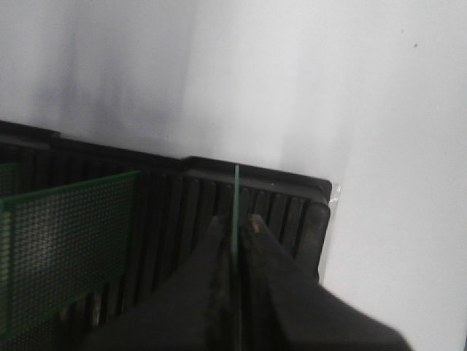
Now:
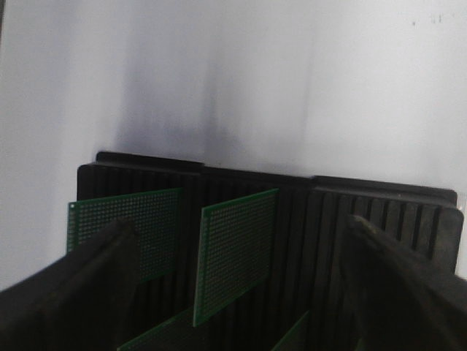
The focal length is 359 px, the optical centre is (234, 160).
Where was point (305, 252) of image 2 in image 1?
[164, 245]
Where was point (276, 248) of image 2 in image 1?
[132, 240]
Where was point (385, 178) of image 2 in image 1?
[264, 164]
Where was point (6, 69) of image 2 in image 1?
out of view
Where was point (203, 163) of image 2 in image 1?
[57, 132]
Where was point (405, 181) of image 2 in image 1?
[284, 168]
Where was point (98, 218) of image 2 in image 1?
out of view
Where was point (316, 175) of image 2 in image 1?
[192, 156]
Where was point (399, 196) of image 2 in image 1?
[272, 185]
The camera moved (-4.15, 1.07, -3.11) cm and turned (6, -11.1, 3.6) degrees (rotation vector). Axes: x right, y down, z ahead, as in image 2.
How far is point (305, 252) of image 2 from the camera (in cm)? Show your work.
In image 1: (164, 245)
Lens distortion: small
With the camera's turn undone = (164, 245) rotated by (-6, 11.1, -3.6) degrees = (240, 286)
Disparity in x = 240 - 305 = -65 px
Pixels from centre = 240 - 234 = 6 px
Depth = (focal length * move right - pixels from centre * move ahead) / disparity = (359 * (-4.15) - 6 * (-3.11)) / (-65) = (-1489.85 - (-18.66)) / (-65) = -1471.19 / (-65) = 22.6 cm
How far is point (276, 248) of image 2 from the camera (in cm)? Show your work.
In image 1: (132, 240)
Lens distortion: small
With the camera's turn undone = (132, 240) rotated by (-6, 11.1, -3.6) degrees = (209, 281)
Disparity in x = 209 - 276 = -67 px
Pixels from centre = 209 - 234 = -25 px
Depth = (focal length * move right - pixels from centre * move ahead) / disparity = (359 * (-4.15) - (-25) * (-3.11)) / (-67) = (-1489.85 - 77.75) / (-67) = -1567.6 / (-67) = 23.4 cm
